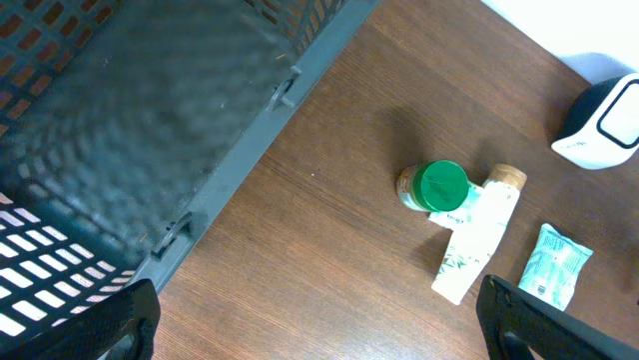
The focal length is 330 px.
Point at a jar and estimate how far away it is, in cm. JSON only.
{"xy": [433, 185], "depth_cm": 40.6}
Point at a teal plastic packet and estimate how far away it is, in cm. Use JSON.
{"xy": [560, 256], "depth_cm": 50.2}
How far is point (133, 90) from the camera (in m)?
0.434
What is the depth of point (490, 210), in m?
0.460
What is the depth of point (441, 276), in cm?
47.1
